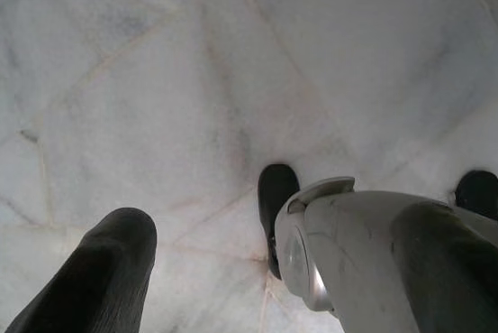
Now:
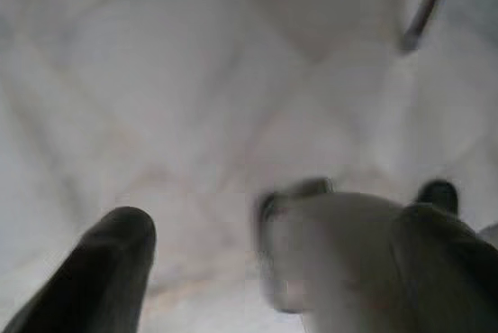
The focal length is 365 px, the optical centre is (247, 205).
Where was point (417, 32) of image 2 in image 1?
out of view
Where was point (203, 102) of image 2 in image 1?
[401, 86]
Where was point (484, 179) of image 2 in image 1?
out of view
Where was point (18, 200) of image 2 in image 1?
[188, 142]
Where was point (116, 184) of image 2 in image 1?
[292, 149]
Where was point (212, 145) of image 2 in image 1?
[399, 132]
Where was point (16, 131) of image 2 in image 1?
[205, 71]
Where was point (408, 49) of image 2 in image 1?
out of view
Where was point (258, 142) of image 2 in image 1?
[445, 139]
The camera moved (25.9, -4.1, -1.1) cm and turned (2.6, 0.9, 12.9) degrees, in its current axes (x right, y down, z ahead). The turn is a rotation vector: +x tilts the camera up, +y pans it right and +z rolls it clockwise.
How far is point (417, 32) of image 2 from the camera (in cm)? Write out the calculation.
Same point in image 1: out of view, so can't triangulate
Depth by eye ≈ 55.1 cm
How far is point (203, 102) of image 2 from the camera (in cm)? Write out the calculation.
Same point in image 1: (401, 86)
Lens distortion: small
Corrected for the turn = (401, 86) rotated by (-2.6, -0.9, -12.9) degrees = (364, 75)
Disparity in x = 364 − 203 = 161 px
Pixels from centre = 364 − 247 = 117 px
Depth = (focal length × move right − pixels from centre × move ahead) / disparity = (365 × 25.9 − 117 × (-1.1)) / 161 = (9453.5 − (-128.7)) / 161 = 9582.2 / 161 = 59.5 cm
